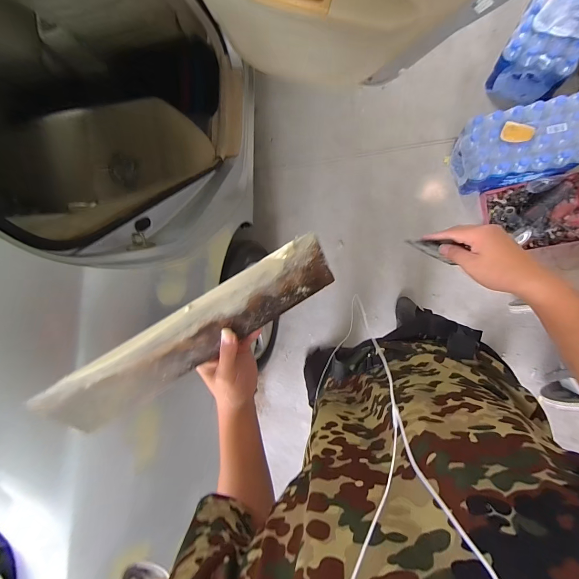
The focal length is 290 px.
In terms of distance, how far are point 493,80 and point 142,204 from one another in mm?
1370

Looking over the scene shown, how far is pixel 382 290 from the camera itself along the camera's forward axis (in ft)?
4.441

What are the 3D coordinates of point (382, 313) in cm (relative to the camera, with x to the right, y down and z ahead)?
(42.9, 10.9, 134.8)

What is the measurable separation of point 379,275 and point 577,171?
805 mm

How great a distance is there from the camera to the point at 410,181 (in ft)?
4.230

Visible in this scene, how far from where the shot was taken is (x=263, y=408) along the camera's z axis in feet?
4.836

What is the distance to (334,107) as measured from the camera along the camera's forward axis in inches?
54.87

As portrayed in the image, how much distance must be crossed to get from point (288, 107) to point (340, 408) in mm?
1478

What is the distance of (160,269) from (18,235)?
24.2cm

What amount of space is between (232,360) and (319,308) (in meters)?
1.098

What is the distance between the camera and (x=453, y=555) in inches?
6.92

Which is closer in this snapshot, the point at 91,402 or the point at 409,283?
the point at 91,402

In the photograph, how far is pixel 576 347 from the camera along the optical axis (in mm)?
336

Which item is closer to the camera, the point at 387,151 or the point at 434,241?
the point at 434,241

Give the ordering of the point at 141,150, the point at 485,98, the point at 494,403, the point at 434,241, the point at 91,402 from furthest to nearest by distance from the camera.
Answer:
the point at 485,98
the point at 141,150
the point at 434,241
the point at 91,402
the point at 494,403

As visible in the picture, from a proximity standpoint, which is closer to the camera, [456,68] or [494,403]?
[494,403]

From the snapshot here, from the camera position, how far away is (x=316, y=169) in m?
1.431

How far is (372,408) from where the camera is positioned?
0.377 meters

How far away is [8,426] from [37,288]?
391mm

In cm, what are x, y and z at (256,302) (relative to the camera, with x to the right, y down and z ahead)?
(-4.0, 1.6, 36.3)

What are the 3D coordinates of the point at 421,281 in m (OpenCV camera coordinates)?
(0.583, -0.037, 1.292)

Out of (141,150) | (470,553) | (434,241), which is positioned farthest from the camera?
(141,150)

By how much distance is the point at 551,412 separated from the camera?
1.157 meters
